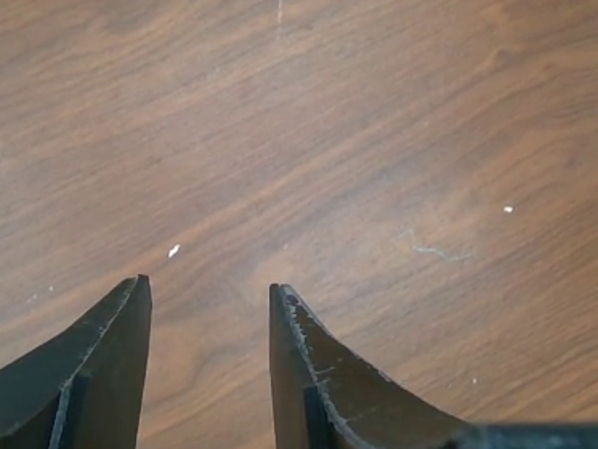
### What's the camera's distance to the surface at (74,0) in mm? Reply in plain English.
Looks like 342 millimeters.

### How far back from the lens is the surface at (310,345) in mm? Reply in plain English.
103 millimeters.

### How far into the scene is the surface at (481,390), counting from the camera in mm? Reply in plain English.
Looks like 420 millimeters.

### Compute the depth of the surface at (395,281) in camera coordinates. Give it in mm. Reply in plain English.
About 400 millimeters.

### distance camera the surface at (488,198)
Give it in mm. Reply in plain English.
The surface at (488,198) sits about 410 millimeters away.

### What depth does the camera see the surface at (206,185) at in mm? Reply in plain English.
Roughly 368 millimeters.

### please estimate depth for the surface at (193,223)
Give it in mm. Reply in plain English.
Approximately 368 millimeters.

